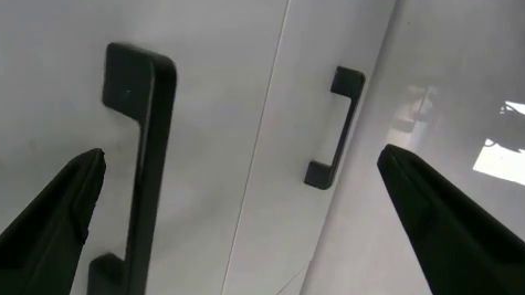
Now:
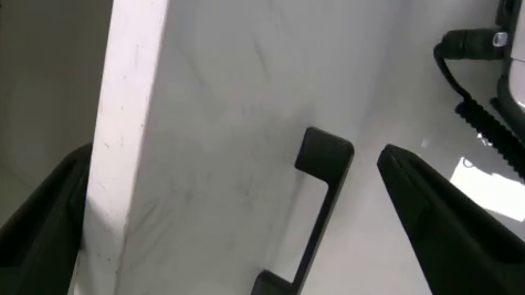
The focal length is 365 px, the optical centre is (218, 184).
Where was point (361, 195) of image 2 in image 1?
hidden
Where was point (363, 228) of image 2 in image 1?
hidden
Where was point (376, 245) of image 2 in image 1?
hidden
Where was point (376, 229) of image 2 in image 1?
hidden
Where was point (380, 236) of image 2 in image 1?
hidden
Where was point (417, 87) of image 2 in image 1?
[494, 49]
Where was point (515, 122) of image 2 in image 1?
out of view
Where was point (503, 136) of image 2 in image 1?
out of view
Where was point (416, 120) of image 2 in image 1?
[492, 94]
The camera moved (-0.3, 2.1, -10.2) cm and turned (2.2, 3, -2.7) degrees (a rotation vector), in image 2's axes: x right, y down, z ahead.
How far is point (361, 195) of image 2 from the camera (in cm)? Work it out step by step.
Match in image 1: hidden, so can't triangulate
Depth by eye ≈ 54.1 cm
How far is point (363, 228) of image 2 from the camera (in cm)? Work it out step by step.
Match in image 1: hidden, so can't triangulate
Depth by eye ≈ 54.9 cm
